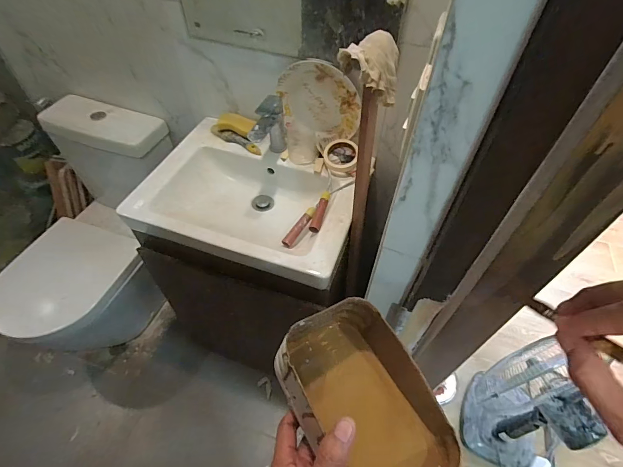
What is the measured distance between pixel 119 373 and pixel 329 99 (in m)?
1.39

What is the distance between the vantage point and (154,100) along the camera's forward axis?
118.6 centimetres

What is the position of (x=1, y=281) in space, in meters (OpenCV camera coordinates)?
(-1.021, 0.158, 1.199)

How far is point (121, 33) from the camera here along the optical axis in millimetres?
1043

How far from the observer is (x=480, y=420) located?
128.2 centimetres

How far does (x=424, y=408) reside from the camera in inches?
13.52

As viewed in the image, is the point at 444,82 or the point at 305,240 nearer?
the point at 444,82

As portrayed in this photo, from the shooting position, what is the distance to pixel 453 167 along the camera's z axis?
0.30m

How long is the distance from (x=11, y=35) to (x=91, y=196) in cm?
58.9

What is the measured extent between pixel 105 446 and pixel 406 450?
58.50 inches

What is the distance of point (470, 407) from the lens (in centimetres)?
133.3

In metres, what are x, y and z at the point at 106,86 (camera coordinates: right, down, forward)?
(-0.711, -0.511, 1.249)

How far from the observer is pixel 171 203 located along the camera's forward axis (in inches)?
36.65

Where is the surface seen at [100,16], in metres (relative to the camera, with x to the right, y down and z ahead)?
(-0.602, -0.621, 1.027)

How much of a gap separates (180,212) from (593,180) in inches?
34.40

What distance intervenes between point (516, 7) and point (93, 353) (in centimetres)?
177.7

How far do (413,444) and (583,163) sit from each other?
28.6cm

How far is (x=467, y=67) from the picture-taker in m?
0.24

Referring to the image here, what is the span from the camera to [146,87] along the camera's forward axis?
3.817ft

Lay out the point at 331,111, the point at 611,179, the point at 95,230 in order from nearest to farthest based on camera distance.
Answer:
1. the point at 611,179
2. the point at 331,111
3. the point at 95,230

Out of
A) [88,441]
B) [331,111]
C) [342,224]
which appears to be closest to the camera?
[342,224]

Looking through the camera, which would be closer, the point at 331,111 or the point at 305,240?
the point at 305,240
